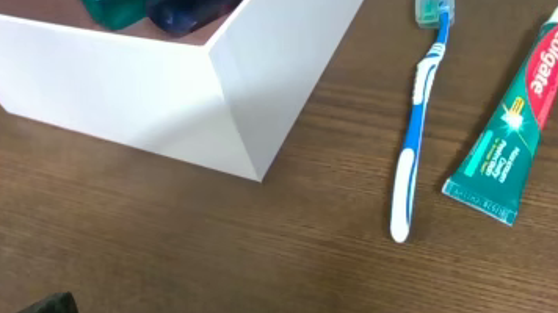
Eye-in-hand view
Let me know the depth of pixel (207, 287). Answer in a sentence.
The distance between the lens and pixel (207, 287) is 24 cm.
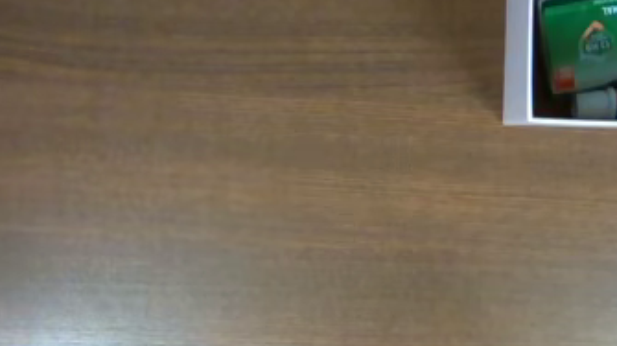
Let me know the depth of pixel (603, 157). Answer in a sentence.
The distance between the lens and pixel (603, 157) is 36 cm.
